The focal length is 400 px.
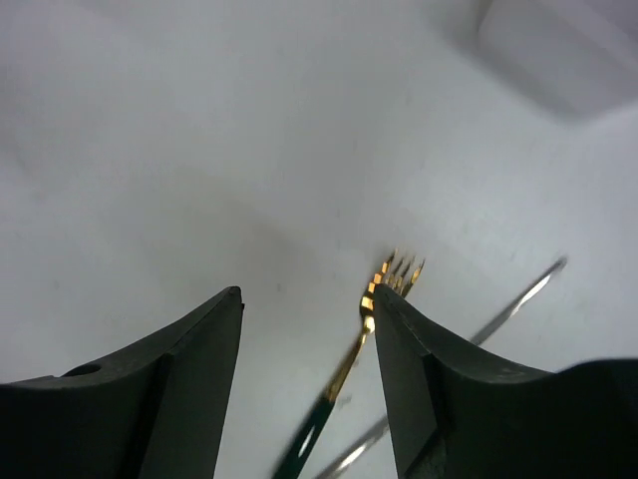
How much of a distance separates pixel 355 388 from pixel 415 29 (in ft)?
0.79

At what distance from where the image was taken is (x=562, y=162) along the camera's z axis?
0.25 m

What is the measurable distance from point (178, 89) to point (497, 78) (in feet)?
0.70

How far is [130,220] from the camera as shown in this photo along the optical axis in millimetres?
279

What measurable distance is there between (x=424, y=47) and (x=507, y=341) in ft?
0.65

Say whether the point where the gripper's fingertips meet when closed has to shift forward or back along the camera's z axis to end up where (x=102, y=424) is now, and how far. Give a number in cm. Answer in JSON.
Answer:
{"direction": "back", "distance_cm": 9.4}

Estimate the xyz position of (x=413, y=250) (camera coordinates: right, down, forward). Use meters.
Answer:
(0.060, 0.006, 0.258)

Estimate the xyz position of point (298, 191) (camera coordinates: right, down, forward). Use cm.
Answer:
(-1.5, -3.4, 26.5)

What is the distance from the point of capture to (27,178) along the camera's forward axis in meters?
0.29

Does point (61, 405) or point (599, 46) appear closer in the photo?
point (61, 405)

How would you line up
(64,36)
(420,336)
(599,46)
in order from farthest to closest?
(64,36)
(599,46)
(420,336)

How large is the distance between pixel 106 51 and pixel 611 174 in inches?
13.73

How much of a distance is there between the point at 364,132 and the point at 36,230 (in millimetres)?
248

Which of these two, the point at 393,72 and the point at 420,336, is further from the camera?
the point at 393,72

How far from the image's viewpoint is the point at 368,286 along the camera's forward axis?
262mm

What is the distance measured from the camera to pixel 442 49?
0.25 metres

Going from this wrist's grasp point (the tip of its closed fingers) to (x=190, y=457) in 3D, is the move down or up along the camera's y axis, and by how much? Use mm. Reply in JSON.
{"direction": "down", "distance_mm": 30}

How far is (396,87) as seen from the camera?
256 mm

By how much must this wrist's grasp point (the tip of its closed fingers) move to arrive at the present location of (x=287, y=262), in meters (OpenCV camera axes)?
(-0.017, -0.005, 0.118)

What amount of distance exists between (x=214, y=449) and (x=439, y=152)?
21.4cm

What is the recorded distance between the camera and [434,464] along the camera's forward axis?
0.07 meters

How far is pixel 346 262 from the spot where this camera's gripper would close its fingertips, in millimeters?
116

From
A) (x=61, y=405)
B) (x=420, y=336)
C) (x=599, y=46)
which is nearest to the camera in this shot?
(x=61, y=405)

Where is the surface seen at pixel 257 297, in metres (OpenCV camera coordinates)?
(-0.043, 0.038, 0.271)

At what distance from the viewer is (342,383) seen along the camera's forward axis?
266mm

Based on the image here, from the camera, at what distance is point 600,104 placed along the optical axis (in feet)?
0.78
